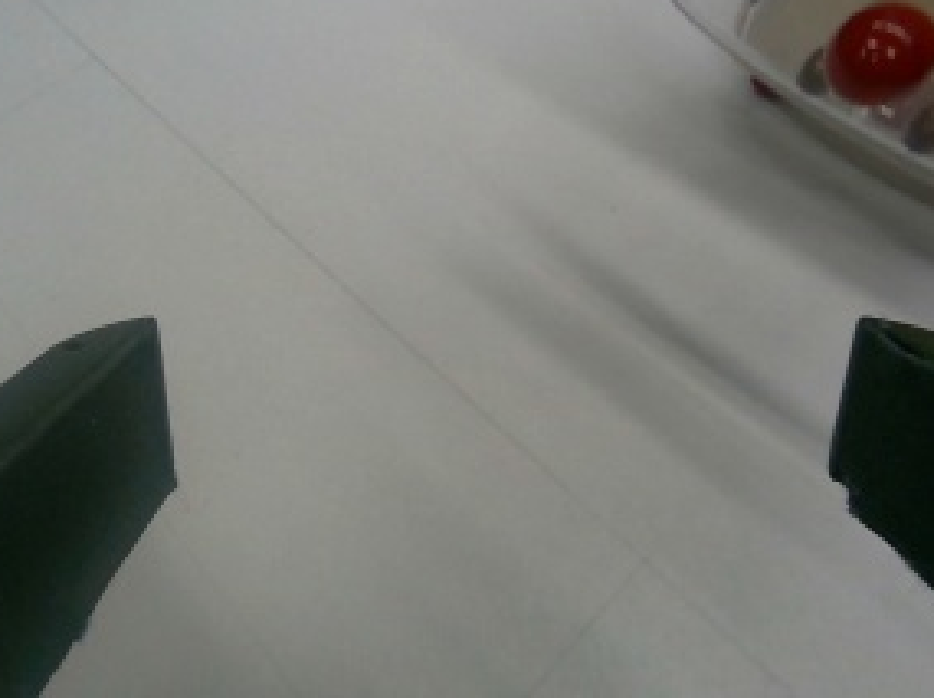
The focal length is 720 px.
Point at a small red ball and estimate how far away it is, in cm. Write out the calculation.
Position in the image: (886, 44)
Edges: (847, 20), (915, 87)
Size in pixels = sqrt((915 - 847)^2 + (87 - 20)^2) = 95 px
Real size: about 1.6 cm
Depth = focal length * real size / size in pixels = 720 * 1.6 / 95 = 12.1 cm
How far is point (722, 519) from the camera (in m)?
0.204
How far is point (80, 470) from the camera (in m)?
0.073
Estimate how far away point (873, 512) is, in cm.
8.8
